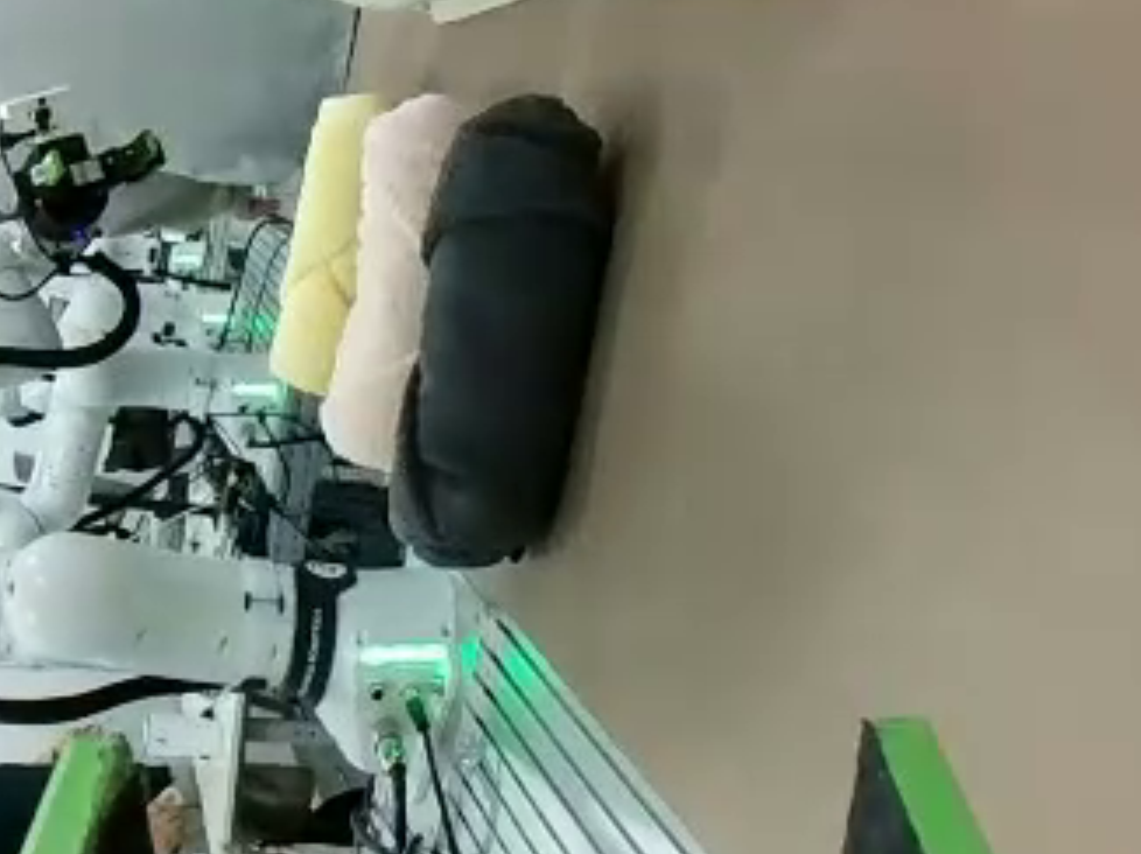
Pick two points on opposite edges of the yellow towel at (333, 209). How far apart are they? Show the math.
Real size ≈ 21.5 cm
Opposite edges: (301, 388), (354, 95)
Size in pixels = √((354 - 301)² + (388 - 95)²) = 298 px
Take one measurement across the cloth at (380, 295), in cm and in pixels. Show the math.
Real size ≈ 21.0 cm
Opposite edges: (345, 455), (424, 97)
Size in pixels = √((424 - 345)² + (455 - 97)²) = 367 px
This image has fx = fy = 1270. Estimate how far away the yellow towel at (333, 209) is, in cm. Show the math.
Distance = focal length · real size / size in pixels = 1270 · 21.5 / 298 = 91.6 cm
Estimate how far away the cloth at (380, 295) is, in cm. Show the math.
Distance = focal length · real size / size in pixels = 1270 · 21.0 / 367 = 72.7 cm
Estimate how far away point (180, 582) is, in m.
1.07
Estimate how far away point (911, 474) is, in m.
0.35
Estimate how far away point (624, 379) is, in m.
0.54
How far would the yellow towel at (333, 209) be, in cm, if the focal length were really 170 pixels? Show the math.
Distance = focal length · real size / size in pixels = 170 · 21.5 / 298 = 12.3 cm
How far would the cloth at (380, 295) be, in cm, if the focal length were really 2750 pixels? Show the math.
Distance = focal length · real size / size in pixels = 2750 · 21.0 / 367 = 157.4 cm
